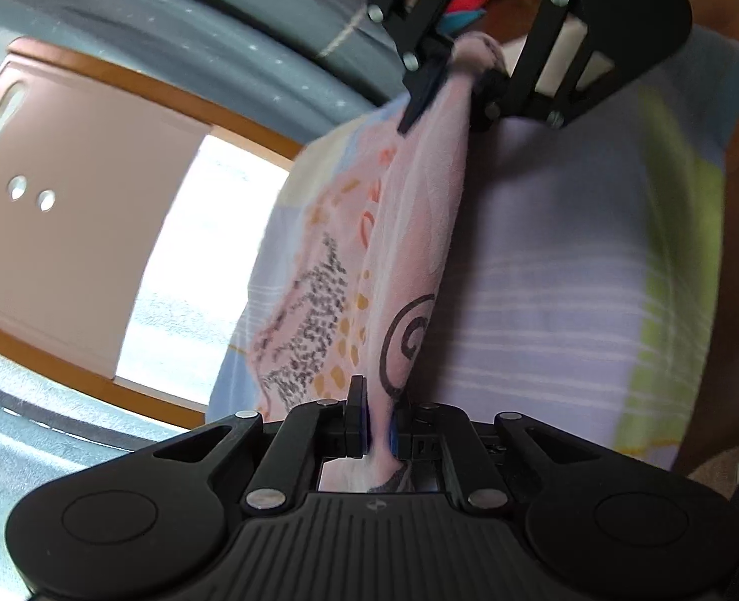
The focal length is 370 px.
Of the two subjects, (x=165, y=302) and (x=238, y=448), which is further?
(x=165, y=302)

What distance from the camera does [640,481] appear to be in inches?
2.19

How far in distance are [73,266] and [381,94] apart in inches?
40.04

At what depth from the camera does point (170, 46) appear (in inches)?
29.15

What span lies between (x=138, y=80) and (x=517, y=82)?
1.309ft

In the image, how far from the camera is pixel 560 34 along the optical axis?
0.236 ft

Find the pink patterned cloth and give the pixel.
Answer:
(422,226)

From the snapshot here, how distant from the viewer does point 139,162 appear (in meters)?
0.332

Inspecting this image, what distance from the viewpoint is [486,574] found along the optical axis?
0.042 metres

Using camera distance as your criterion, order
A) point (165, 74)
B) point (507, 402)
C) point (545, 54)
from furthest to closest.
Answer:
point (165, 74) > point (507, 402) > point (545, 54)

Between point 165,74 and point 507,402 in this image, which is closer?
point 507,402

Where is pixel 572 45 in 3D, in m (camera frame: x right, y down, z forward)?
(0.052, -0.067, 0.071)

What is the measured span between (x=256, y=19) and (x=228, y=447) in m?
1.165

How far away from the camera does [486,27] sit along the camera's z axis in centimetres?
96.3

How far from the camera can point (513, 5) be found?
89.4 centimetres

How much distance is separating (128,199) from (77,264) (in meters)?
0.089

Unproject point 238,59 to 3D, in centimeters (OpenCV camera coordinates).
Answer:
(-36.9, -66.8, 85.4)

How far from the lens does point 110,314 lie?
0.334 metres
